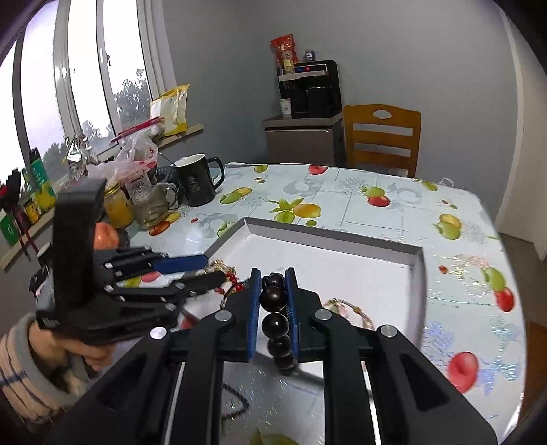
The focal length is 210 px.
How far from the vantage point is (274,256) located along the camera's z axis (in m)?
0.322

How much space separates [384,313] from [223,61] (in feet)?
5.106

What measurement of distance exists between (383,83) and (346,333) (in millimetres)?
1355

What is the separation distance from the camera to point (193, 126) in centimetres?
104.8

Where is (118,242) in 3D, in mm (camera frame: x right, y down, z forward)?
(-336, 39, 376)

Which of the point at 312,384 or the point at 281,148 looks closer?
the point at 312,384

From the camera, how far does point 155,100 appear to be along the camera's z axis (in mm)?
909

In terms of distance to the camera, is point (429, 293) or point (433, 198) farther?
point (433, 198)

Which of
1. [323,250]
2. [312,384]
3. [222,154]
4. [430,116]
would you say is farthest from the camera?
[222,154]

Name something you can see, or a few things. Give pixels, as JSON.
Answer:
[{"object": "dark bead bracelet", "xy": [275, 318]}, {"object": "glass cup", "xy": [150, 207]}, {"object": "dark cord", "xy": [235, 400]}]

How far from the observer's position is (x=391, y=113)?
82.5 centimetres

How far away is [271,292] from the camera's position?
10.9 centimetres

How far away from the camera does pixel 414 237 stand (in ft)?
0.971

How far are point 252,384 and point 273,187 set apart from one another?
44.1 centimetres

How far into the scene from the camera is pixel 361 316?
213 millimetres

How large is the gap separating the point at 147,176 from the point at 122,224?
6.50 inches

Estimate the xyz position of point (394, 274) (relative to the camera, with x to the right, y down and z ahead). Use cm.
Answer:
(16.8, 6.8, 24.5)

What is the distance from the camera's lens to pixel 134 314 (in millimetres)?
112
